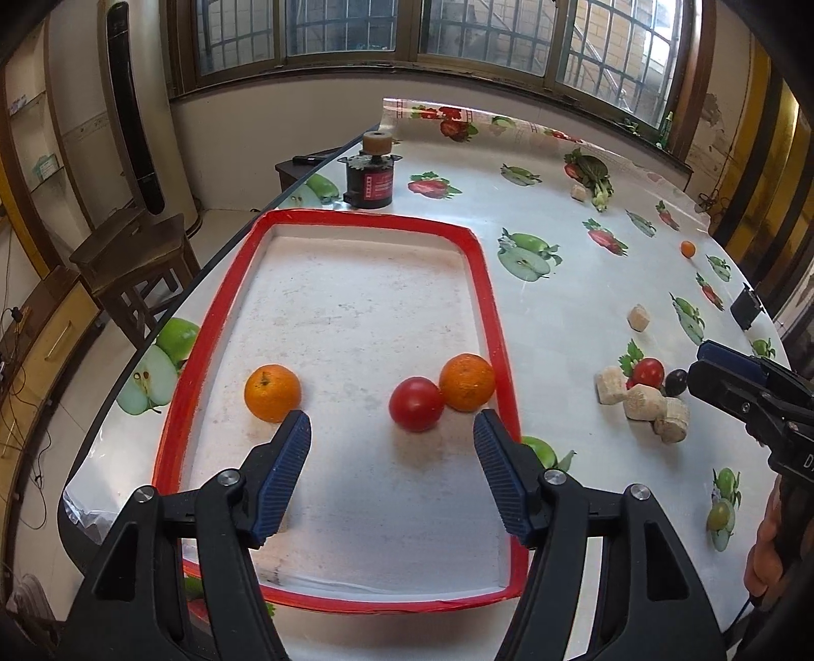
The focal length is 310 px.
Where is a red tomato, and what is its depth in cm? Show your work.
Pixel: (416, 400)
Edge pixels: (394, 389), (439, 419)
Span in the image = sqrt((439 - 394)^2 + (419 - 389)^2) = 54 px
Real span: about 3.2 cm
Distance from the camera = focal length * real span / span in the image = 310 * 3.2 / 54 = 18.4 cm
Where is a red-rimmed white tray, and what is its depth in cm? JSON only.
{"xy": [357, 301], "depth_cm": 25.3}
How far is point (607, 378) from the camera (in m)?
0.20
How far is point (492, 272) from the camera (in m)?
0.30
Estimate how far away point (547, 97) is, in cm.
88.2
